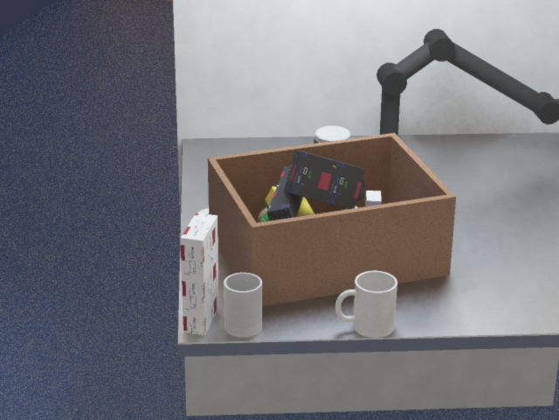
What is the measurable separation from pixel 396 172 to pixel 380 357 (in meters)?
0.843

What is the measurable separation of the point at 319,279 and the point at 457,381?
113.2 cm

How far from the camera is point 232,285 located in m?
2.331

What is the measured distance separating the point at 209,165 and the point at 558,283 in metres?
0.716

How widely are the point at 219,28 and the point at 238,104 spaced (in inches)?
7.54

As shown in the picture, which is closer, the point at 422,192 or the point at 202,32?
the point at 422,192

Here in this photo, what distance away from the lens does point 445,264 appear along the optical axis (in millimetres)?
2497

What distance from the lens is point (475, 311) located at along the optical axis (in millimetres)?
2398

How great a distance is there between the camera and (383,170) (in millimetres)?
2702

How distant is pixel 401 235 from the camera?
7.984 ft

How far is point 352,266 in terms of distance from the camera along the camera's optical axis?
2.430 m

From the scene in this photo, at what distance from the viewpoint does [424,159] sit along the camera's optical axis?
2.965m

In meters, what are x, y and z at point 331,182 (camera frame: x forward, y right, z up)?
(2.435, 0.097, 0.052)

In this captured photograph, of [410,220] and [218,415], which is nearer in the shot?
[410,220]

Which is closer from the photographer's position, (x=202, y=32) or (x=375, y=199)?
(x=375, y=199)

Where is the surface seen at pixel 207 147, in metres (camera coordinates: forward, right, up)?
(3.014, -0.167, 0.145)

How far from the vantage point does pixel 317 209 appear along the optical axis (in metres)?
2.695

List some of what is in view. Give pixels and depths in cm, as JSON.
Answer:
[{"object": "mug", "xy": [243, 304], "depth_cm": 228.2}]
